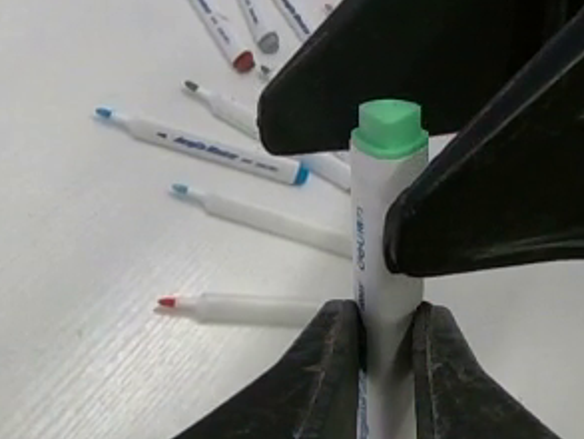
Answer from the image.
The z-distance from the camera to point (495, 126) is 11 cm.
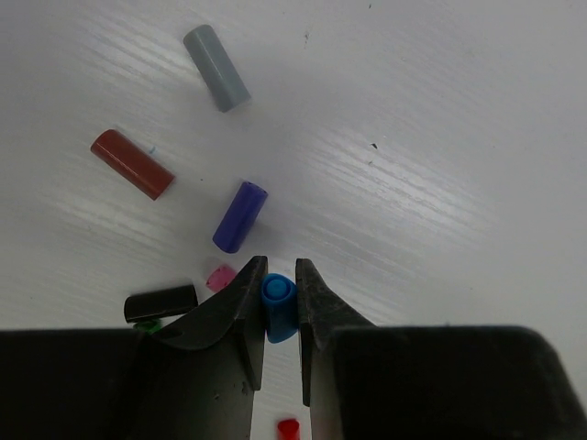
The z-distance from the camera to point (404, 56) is 15 cm.
